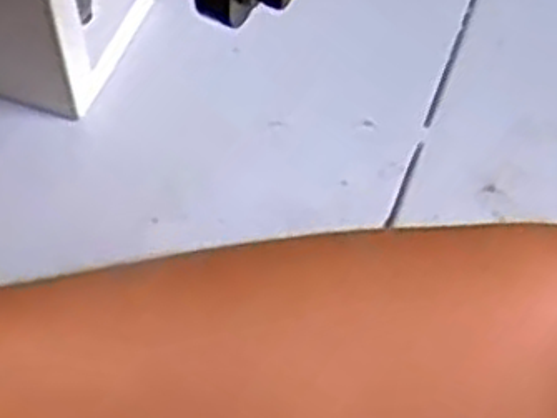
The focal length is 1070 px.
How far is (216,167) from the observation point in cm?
41.6

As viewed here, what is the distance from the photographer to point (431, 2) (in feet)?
1.535

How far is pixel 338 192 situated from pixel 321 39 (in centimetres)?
7.8

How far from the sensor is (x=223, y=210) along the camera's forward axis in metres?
0.405

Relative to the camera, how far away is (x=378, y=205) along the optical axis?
1.338 feet

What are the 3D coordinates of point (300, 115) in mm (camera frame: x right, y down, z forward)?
(9, -38, 431)

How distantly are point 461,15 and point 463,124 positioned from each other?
6.0cm

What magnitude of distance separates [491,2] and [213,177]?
6.08 inches

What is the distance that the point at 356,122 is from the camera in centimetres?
42.9

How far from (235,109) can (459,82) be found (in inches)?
3.70

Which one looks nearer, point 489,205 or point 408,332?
point 408,332

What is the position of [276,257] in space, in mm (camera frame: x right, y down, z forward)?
(0, 13, 299)

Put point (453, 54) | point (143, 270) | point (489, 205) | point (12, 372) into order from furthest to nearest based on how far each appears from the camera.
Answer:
point (453, 54) → point (489, 205) → point (143, 270) → point (12, 372)

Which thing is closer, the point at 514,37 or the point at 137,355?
the point at 137,355

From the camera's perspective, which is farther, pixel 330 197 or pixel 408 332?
pixel 330 197

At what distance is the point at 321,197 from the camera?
408 mm

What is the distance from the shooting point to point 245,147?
16.58 inches

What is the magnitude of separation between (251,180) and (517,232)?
5.34 inches

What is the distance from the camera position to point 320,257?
0.297 m

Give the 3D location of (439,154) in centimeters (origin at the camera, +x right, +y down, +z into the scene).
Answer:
(6.4, -2.2, 41.8)

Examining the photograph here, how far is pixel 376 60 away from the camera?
44.5 centimetres

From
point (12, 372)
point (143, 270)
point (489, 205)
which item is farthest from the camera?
point (489, 205)
